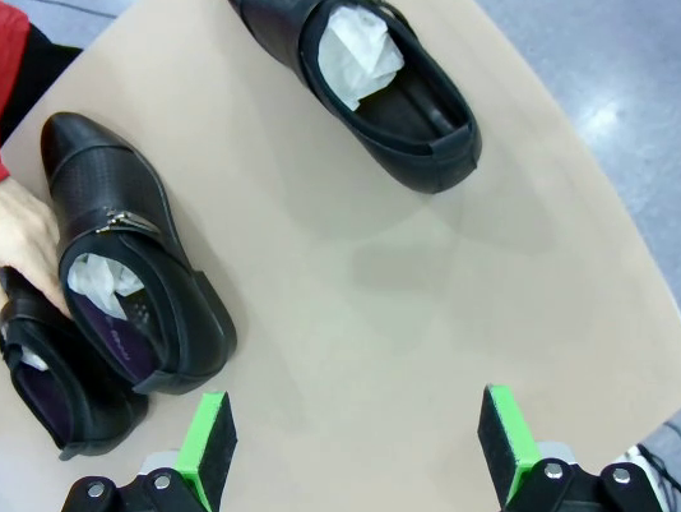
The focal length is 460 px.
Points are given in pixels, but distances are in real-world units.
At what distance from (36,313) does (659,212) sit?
4.676 feet

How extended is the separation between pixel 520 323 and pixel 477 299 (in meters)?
0.04

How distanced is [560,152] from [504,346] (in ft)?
0.52

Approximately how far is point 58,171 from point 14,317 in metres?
0.13

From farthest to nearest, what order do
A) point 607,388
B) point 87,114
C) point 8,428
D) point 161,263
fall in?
point 8,428 > point 87,114 > point 607,388 > point 161,263

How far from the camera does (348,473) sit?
36.3 centimetres

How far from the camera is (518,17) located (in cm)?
115.3

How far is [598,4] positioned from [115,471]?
1.59 metres

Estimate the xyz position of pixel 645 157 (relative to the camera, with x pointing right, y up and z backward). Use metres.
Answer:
(0.880, 0.290, -1.113)

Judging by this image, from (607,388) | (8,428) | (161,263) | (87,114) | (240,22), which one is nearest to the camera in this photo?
(161,263)

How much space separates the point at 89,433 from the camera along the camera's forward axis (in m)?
0.30

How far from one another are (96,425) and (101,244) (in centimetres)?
13.9

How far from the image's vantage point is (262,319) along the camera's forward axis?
14.40 inches

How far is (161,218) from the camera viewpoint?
342mm

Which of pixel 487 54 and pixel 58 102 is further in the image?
pixel 58 102

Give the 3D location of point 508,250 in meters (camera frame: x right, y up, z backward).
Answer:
(0.127, 0.004, -0.335)

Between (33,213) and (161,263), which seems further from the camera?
(33,213)

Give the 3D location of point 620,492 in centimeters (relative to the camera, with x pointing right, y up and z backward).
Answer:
(5.9, -4.9, -7.6)

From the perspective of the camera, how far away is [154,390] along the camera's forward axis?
297 millimetres

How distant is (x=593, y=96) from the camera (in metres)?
1.13

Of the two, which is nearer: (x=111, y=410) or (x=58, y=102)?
(x=111, y=410)

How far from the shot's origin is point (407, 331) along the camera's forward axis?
1.147 feet

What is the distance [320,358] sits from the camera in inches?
14.19
